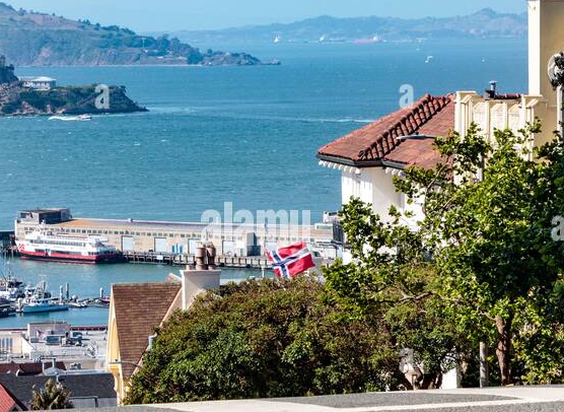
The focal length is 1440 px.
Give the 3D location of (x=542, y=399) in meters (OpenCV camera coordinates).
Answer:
(2.28, 1.70, 12.62)

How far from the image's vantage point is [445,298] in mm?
28133

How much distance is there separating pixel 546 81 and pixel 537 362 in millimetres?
12963

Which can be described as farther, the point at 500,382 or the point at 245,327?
the point at 245,327

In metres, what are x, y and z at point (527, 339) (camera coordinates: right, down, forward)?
(4.80, 2.61, 28.12)

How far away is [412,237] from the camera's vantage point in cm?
2910

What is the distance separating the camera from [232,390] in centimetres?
3627

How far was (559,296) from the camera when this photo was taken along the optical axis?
26.1 m

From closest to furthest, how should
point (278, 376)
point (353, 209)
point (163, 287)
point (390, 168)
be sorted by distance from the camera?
point (353, 209) → point (278, 376) → point (390, 168) → point (163, 287)

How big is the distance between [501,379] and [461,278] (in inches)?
139

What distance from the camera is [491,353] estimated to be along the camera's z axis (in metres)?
31.2

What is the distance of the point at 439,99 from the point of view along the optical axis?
54.3m

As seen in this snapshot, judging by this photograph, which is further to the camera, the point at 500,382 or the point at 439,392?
the point at 500,382

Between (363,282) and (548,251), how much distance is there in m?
4.12

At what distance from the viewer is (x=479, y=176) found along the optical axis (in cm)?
3150

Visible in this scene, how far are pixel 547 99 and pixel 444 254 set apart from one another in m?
11.7

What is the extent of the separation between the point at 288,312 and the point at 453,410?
25.7 meters

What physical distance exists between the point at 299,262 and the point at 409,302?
17028 millimetres

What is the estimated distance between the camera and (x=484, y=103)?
141 feet

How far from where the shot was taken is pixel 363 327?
1363 inches

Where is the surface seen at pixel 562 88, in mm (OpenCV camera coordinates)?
(6554, -2729, 33991)

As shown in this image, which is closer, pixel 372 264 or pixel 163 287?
pixel 372 264

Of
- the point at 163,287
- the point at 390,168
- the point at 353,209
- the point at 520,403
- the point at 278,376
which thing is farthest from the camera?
the point at 163,287
